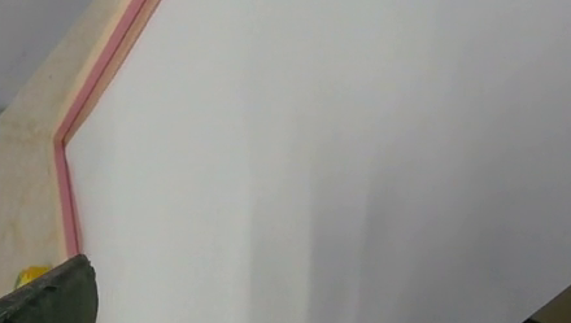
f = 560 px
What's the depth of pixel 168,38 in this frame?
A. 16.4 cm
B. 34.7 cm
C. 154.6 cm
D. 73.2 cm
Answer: B. 34.7 cm
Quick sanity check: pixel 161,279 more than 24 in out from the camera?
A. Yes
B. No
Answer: B. No
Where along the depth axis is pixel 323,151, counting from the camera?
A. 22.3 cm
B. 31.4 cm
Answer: A. 22.3 cm
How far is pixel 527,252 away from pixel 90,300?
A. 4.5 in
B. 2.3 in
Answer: A. 4.5 in
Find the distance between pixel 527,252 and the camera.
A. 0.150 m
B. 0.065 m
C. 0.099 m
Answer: A. 0.150 m
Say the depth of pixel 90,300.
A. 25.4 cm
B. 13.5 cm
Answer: B. 13.5 cm
